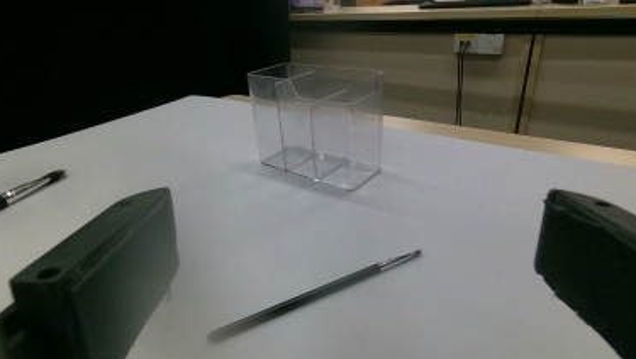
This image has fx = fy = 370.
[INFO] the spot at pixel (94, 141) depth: 520 mm
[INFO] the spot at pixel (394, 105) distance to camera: 1660 mm
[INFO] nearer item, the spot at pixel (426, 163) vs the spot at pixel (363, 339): The spot at pixel (363, 339)
